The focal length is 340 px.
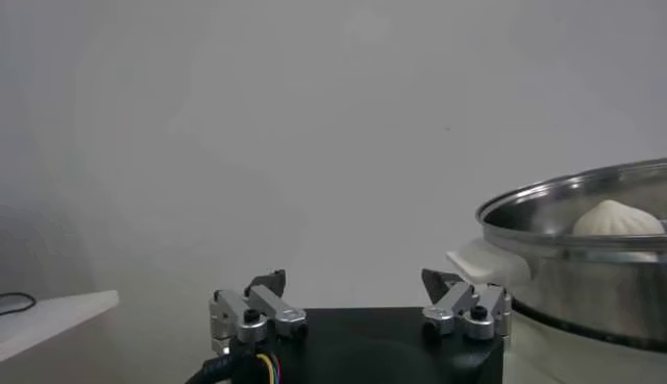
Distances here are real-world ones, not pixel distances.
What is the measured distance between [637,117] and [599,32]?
0.16 meters

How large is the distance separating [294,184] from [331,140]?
106mm

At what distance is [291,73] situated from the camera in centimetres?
61.1

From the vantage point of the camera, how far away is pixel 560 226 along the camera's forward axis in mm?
419

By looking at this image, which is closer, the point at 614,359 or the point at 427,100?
the point at 614,359

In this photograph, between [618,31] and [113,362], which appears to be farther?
[113,362]

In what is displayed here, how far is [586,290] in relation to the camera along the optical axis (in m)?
0.23

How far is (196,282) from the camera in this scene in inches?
26.15

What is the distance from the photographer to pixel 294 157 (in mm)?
629

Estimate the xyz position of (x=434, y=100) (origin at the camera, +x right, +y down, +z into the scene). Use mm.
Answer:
(174, -168, 610)

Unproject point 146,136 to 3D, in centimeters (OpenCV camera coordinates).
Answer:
(-35.3, -10.9, 63.1)

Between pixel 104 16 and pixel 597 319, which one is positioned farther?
pixel 104 16

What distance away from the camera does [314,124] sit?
62.1 cm

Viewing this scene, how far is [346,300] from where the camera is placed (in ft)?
2.16

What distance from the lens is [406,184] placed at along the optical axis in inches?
24.78

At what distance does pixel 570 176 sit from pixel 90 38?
805 millimetres

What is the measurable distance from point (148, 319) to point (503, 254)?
677 millimetres

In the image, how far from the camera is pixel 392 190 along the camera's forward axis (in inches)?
24.88

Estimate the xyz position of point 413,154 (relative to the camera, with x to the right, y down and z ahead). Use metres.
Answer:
(0.139, -0.073, 0.622)

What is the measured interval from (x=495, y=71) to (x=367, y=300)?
0.48 metres

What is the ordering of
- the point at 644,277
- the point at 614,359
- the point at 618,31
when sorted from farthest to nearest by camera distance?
the point at 618,31
the point at 614,359
the point at 644,277

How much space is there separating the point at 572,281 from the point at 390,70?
18.58 inches

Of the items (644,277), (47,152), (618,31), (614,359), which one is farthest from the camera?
(47,152)
